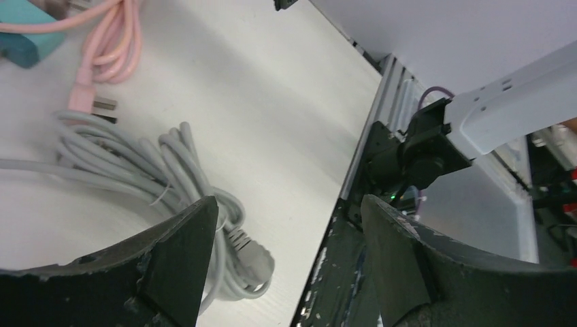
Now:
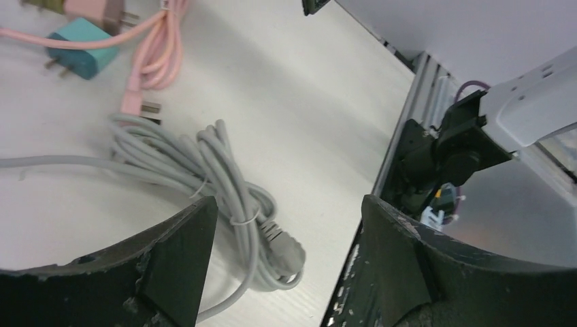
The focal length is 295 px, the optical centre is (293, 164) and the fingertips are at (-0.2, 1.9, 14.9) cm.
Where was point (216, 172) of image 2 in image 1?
[179, 178]
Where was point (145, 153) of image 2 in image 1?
[97, 156]
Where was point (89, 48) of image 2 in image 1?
[28, 32]
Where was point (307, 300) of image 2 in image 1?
[275, 307]
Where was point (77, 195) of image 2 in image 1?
[13, 203]
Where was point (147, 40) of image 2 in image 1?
[100, 27]
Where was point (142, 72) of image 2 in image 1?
[94, 63]
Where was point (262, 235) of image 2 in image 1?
[230, 244]
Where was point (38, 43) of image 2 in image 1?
out of view
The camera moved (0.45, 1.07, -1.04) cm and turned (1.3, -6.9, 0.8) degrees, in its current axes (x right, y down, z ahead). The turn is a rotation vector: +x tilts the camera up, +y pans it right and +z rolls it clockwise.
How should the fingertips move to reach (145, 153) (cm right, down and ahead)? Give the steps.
Same point in image 1: (97, 156)
Lens distortion: small
With the camera's turn undone = (97, 156) rotated by (-1.3, 6.9, -0.8) degrees = (145, 165)
Parallax in y = 165 - 153 = 12 px
Pixels from centre = 165 - 164 = 1 px
Depth = (focal length · move down - pixels from centre · move ahead) / parallax = (295 · 1.07 - 1 · (-1.04)) / 12 = (315.65 - (-1.04)) / 12 = 316.69 / 12 = 26.4 cm
Right of the camera = (x - centre x) · depth / focal length = (145 - 293) · 26.4 / 295 = -13.2 cm
Down from the camera = (y - centre y) · depth / focal length = (153 - 164) · 26.4 / 295 = -1.0 cm
From the fingertips = (right, down, depth) - fingertips = (-13.2, -1.0, 26.4) - (-0.2, 1.9, 14.9) = (-13.0, -2.9, 11.5) cm
Between the fingers? no
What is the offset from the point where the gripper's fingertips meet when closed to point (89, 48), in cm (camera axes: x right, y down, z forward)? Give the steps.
Same point in image 1: (28, 32)
Lens distortion: small
With the camera's turn undone = (28, 32) rotated by (-1.3, 6.9, -0.8) degrees = (87, 55)
Parallax in y = 55 - 48 = 7 px, too small to triangulate
Depth by eye ≈ 26.9 cm
Right of the camera ≈ -18.8 cm
Down from the camera ≈ -10.8 cm
From the fingertips = (right, down, depth) - fingertips = (-18.8, -10.8, 26.9) - (-0.2, 1.9, 14.9) = (-18.6, -12.7, 12.0) cm
Between the fingers? no
